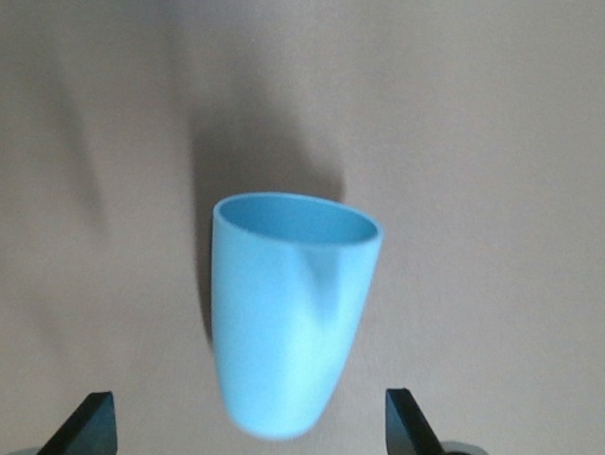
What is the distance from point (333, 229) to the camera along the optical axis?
236mm

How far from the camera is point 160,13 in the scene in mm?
222

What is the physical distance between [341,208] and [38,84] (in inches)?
6.47

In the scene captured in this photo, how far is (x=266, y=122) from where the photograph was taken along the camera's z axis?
0.786 feet

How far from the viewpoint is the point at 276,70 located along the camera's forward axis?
0.769ft

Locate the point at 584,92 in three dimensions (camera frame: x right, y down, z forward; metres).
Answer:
(0.153, -0.073, 0.255)

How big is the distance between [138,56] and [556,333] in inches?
11.38

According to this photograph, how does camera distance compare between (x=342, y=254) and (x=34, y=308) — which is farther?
(x=34, y=308)

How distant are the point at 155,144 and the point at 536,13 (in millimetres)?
209

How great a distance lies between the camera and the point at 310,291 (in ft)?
0.608

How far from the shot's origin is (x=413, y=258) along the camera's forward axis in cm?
26.6

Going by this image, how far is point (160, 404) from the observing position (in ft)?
0.884

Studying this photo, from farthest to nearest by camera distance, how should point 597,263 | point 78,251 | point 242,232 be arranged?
point 597,263 > point 78,251 > point 242,232

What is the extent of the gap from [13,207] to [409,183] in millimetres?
213

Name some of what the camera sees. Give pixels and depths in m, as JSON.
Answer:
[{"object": "cup", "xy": [285, 323], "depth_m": 0.189}]

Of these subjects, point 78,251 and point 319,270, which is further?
point 78,251

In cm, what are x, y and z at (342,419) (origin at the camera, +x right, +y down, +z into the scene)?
(2.5, 12.0, 28.6)

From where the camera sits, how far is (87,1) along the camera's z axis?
0.712 ft
